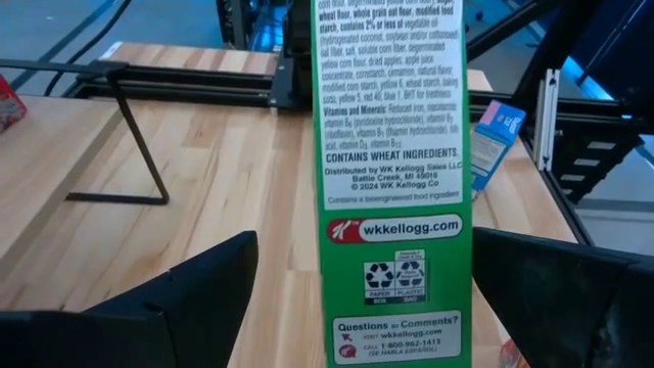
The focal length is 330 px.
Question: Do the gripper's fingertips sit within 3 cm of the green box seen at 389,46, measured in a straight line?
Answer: No.

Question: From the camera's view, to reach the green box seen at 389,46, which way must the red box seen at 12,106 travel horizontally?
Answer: right

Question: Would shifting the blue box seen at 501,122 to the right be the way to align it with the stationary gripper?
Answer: No.

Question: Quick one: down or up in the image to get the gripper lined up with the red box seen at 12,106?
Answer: up

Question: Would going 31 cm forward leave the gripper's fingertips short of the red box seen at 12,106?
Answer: No.

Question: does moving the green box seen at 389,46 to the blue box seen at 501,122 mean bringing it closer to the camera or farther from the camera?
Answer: farther

